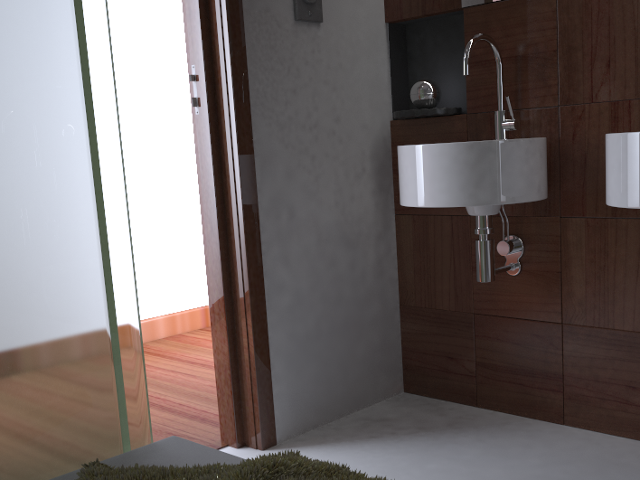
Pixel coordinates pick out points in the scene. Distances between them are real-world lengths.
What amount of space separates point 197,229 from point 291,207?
1.79 metres

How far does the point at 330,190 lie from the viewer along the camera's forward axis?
8.29 feet

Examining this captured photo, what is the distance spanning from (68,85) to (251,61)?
123 centimetres

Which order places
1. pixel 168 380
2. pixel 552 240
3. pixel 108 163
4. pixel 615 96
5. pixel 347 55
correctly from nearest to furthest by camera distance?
pixel 108 163
pixel 615 96
pixel 552 240
pixel 347 55
pixel 168 380

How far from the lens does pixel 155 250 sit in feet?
12.9

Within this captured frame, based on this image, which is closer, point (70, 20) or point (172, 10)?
point (70, 20)

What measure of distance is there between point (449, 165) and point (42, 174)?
1.22m

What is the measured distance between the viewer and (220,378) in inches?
94.8

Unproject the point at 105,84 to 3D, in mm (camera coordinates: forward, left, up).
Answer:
(1146, 297, 215)

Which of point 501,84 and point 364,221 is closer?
point 501,84

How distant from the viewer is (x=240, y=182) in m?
2.27

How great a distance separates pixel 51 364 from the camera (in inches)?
43.3

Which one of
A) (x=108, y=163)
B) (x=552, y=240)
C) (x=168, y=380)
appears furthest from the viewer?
(x=168, y=380)

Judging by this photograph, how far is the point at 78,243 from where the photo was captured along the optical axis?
1.12 metres

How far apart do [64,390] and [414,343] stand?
1788mm

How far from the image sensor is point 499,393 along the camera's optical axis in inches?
99.7

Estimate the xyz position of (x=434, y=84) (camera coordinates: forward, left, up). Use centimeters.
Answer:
(255, -36, 49)

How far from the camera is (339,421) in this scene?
257cm

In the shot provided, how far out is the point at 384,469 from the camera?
2150 millimetres

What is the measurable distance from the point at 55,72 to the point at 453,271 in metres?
1.73

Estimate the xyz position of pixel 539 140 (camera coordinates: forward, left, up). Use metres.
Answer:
(2.12, -0.58, 0.26)

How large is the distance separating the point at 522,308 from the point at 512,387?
0.26 meters

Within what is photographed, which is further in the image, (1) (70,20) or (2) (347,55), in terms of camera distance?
(2) (347,55)
